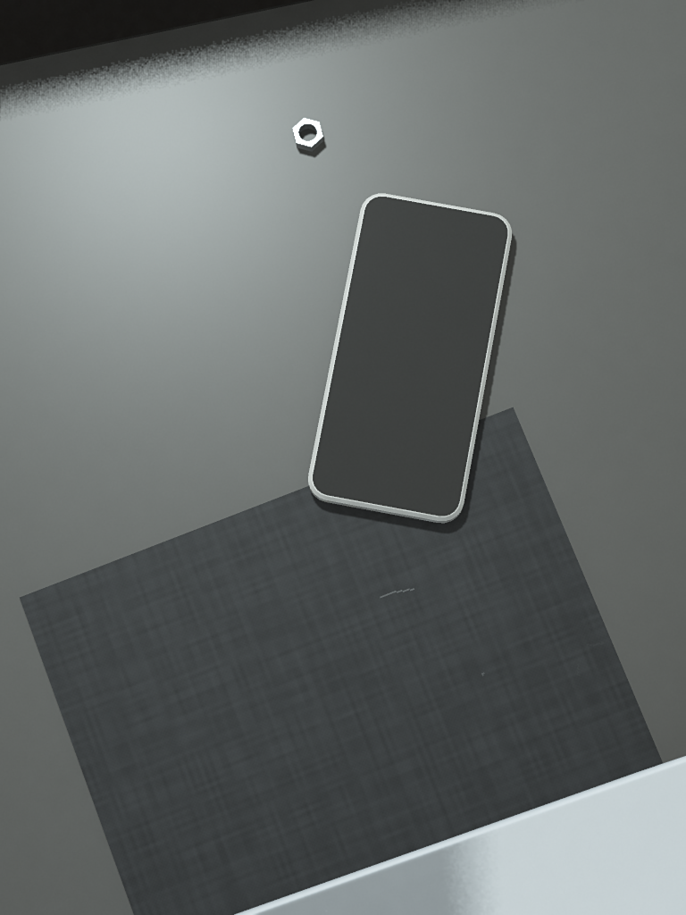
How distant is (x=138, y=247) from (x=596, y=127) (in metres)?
0.223

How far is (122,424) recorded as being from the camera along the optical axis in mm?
906

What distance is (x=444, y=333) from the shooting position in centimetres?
90.4

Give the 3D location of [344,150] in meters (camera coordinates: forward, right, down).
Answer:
(0.932, 0.001, -0.145)

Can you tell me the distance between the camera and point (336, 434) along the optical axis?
2.936ft

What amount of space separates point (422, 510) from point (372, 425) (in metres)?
0.045

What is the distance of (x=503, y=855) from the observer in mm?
385

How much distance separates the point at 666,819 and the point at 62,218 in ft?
1.976

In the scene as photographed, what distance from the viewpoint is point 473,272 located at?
910 mm

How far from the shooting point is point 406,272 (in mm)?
910

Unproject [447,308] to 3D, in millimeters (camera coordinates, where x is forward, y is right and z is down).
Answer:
(907, 48, -68)

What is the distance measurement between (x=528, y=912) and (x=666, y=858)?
1.14 inches

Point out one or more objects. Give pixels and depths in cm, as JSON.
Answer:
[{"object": "nut", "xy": [311, 126], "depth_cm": 93.1}]

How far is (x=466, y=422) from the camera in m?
0.896

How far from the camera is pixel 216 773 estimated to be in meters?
0.873
